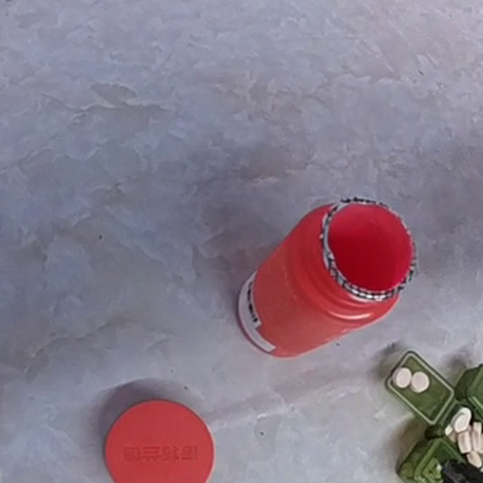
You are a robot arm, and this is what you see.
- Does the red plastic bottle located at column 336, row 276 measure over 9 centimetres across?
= No.
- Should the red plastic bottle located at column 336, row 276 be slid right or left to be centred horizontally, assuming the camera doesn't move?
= left
